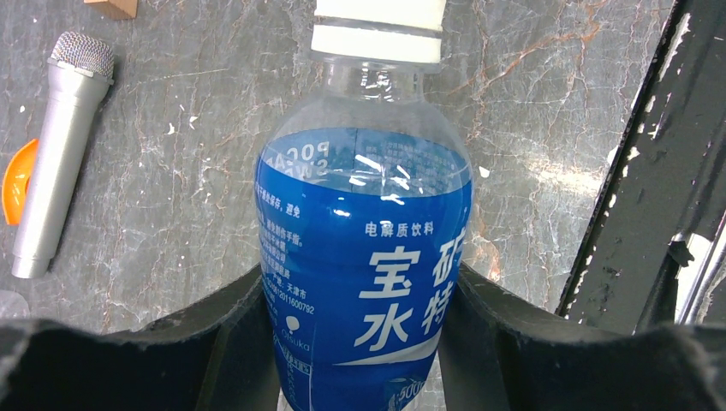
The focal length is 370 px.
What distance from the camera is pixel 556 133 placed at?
9.86 inches

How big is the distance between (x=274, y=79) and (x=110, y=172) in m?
0.191

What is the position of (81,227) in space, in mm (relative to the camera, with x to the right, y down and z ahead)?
(-282, 20, 360)

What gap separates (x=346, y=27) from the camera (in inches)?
3.15

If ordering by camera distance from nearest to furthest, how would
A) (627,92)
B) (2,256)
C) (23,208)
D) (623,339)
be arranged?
(623,339), (627,92), (23,208), (2,256)

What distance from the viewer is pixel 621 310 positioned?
0.232 m

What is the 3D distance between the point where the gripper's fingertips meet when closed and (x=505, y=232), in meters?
0.142

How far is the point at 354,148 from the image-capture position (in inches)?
3.08

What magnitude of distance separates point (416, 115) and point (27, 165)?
44.0cm

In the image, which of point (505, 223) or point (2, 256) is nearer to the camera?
point (505, 223)

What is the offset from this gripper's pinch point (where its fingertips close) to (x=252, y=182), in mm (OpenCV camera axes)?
(-96, -39, 162)

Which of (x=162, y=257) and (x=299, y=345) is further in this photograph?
(x=162, y=257)

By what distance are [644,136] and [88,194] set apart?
0.471 metres

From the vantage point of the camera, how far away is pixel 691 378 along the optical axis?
0.035 meters

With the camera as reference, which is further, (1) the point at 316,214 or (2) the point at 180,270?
(2) the point at 180,270

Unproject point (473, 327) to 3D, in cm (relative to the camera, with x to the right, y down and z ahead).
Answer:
(2.6, 3.0, 9.1)

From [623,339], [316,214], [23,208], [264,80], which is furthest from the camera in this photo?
[23,208]

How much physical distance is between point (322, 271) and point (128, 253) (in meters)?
0.341

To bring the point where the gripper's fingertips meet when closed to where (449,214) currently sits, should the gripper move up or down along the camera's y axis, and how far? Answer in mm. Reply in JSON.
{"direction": "up", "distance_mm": 17}

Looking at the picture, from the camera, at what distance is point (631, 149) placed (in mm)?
237

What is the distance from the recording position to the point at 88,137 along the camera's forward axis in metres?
0.355

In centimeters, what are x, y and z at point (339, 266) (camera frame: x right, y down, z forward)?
(-0.6, 1.3, 7.8)

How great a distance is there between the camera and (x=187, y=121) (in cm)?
33.5

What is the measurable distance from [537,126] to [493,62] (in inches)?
2.22

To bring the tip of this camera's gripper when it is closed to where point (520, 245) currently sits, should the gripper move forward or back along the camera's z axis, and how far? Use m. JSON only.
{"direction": "forward", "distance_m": 0.102}

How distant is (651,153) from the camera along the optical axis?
234 millimetres

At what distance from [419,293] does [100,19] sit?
45.8 centimetres
